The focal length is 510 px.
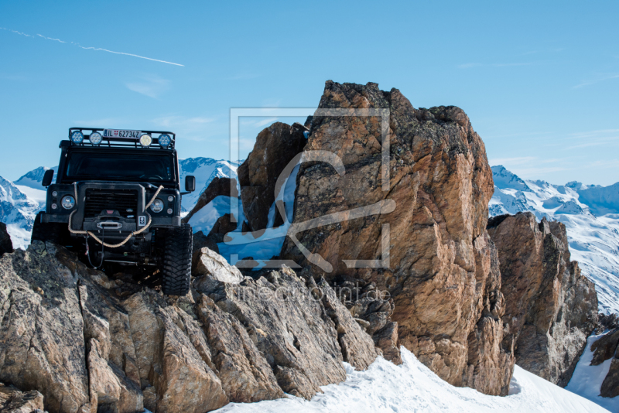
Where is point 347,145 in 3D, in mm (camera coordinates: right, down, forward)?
(1477, -2422, 19953)

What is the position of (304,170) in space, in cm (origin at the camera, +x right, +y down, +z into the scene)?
(-20, -144, 2028)

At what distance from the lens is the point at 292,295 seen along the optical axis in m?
14.0

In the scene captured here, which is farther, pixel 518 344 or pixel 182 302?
pixel 518 344

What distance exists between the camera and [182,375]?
855 cm

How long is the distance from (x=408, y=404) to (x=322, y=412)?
3641 mm

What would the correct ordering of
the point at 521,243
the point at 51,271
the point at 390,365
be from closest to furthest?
1. the point at 51,271
2. the point at 390,365
3. the point at 521,243

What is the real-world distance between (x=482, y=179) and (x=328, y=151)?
8.90 meters

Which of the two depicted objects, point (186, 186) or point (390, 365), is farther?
point (390, 365)

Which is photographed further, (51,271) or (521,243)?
(521,243)

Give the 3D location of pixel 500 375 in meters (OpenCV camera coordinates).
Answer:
(9.47, 8.40, 25.17)

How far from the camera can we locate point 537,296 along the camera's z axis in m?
35.5

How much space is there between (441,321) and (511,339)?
1179 cm

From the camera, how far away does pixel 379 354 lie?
15.9 m

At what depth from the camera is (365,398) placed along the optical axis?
1172 centimetres

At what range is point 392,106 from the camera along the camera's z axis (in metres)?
21.4

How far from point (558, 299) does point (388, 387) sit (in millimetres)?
28829

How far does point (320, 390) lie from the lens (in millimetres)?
11242

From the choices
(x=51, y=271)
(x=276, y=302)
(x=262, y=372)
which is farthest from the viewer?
(x=276, y=302)

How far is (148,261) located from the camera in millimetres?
10031

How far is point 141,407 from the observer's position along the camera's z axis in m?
8.01

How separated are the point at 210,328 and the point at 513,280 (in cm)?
2890

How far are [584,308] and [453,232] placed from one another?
3254 cm
